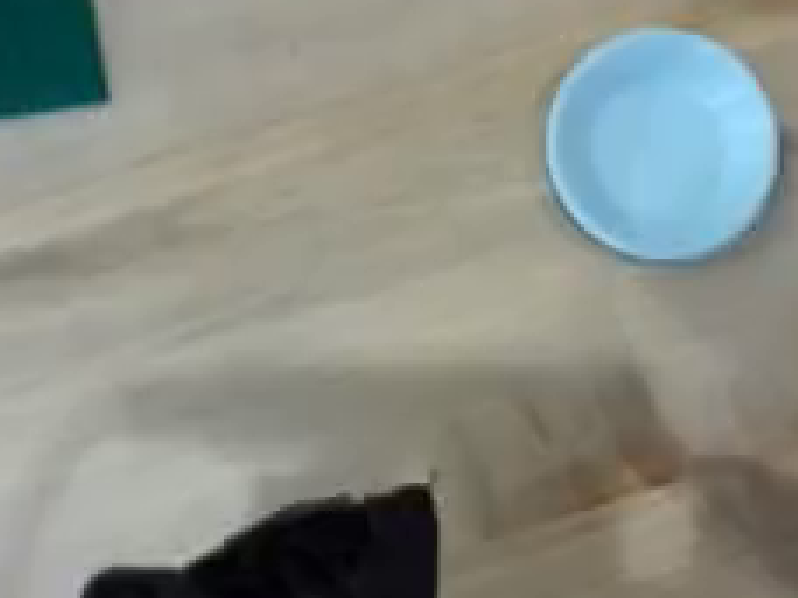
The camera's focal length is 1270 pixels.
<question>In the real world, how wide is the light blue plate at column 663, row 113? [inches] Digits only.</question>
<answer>3.1</answer>
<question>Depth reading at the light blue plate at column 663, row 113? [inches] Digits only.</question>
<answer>17.4</answer>
